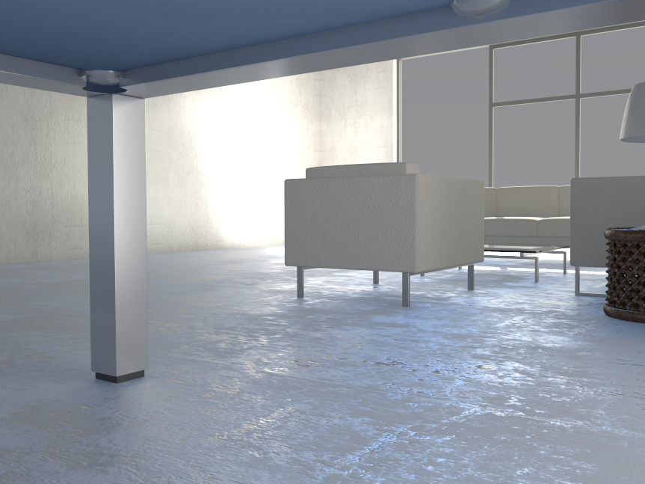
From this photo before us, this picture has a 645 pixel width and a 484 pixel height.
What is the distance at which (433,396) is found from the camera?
153cm

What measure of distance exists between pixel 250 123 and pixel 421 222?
564 centimetres

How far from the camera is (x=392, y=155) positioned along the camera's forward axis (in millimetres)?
8831

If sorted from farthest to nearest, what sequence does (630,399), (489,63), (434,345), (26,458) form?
(489,63) → (434,345) → (630,399) → (26,458)

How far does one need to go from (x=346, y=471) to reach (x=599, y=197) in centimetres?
259

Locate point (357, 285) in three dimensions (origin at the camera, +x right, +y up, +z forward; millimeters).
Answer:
(204, -252, 3869)

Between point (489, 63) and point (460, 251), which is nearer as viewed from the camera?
point (460, 251)

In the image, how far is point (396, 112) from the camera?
8.87 metres

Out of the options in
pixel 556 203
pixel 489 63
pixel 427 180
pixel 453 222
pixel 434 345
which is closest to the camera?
pixel 434 345

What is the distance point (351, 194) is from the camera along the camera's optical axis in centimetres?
311

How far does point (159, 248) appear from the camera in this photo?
23.3 ft

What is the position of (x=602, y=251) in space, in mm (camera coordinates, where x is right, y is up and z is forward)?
(1357, -47, 3243)

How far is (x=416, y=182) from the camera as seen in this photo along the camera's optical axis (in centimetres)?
292

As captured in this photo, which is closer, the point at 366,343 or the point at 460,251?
the point at 366,343

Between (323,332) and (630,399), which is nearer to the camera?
(630,399)

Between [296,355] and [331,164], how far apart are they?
7.55m

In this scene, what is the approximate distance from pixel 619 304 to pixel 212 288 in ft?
6.91

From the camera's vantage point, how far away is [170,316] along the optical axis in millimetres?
2711

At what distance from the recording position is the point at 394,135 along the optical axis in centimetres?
885

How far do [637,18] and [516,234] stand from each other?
15.2 ft

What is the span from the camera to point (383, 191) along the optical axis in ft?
9.88

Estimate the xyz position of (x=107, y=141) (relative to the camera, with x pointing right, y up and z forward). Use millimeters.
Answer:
(-528, 248, 1621)

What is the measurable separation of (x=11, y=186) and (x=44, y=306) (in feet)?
10.2
